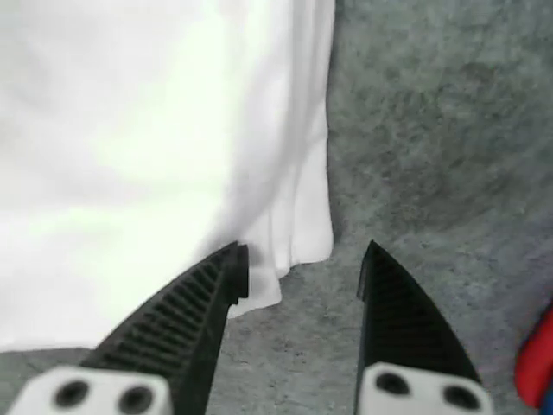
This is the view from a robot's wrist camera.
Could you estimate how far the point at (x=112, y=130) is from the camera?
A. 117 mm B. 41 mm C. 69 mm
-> A
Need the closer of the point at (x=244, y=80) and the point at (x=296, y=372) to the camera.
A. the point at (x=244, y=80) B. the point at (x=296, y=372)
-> A
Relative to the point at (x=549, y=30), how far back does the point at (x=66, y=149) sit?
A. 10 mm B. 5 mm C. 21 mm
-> C
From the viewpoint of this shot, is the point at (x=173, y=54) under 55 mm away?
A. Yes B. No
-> B
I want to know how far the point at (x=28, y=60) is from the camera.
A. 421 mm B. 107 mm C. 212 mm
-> B
